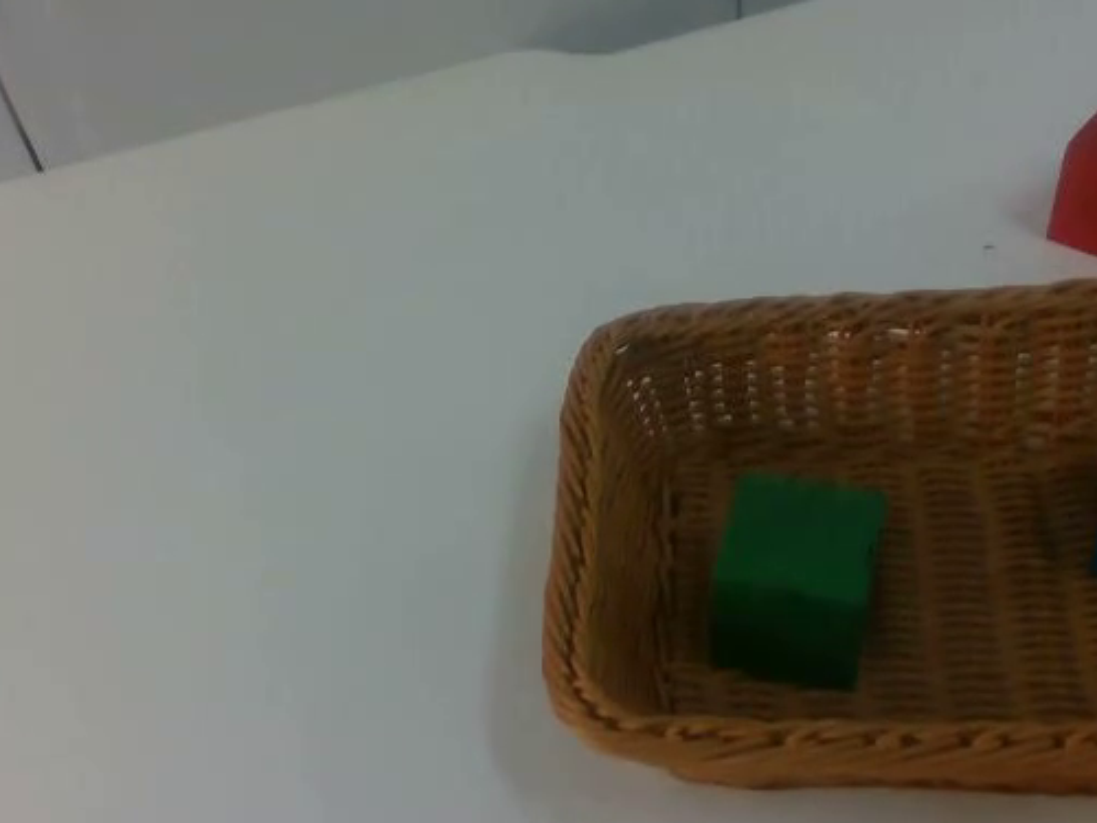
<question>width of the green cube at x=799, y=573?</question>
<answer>roughly 0.05 meters</answer>
